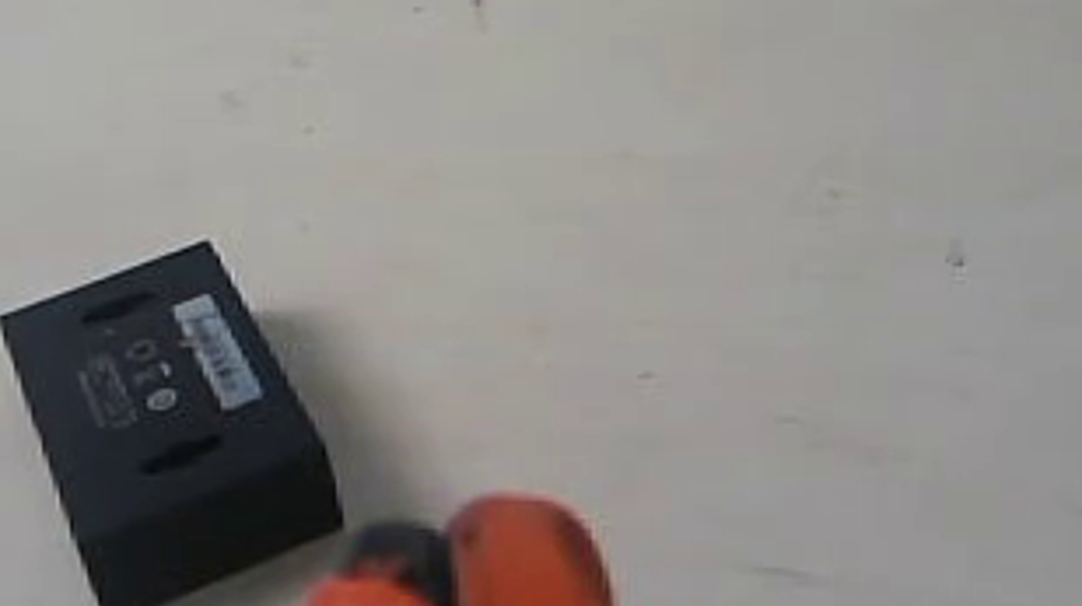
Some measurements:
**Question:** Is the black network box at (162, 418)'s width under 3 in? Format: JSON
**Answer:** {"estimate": true}

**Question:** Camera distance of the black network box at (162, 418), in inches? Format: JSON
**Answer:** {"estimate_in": 14.5}

